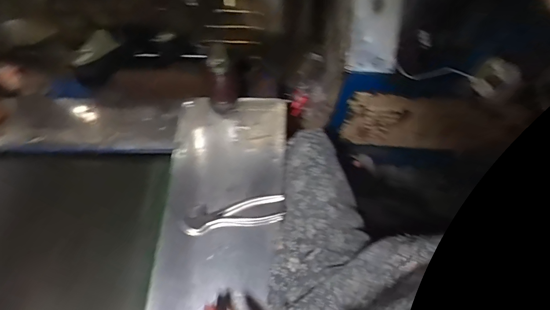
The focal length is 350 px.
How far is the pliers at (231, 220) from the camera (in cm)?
64.7
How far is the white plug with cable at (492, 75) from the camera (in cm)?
97.6
